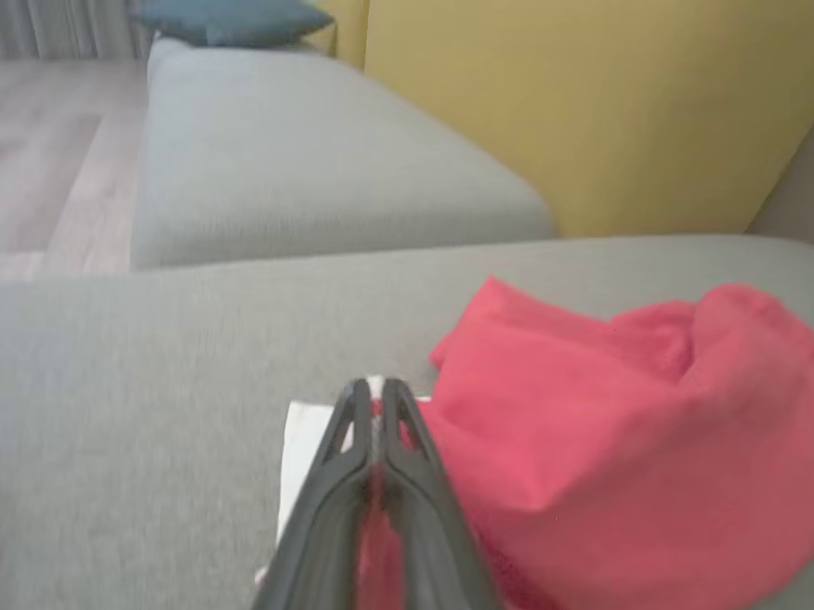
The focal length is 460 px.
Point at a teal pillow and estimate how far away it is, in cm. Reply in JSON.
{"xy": [256, 24], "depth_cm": 131.9}
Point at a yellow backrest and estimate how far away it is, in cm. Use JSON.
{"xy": [639, 100], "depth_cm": 55.1}
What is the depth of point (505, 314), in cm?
21.3
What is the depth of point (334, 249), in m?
0.534
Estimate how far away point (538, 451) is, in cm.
13.6
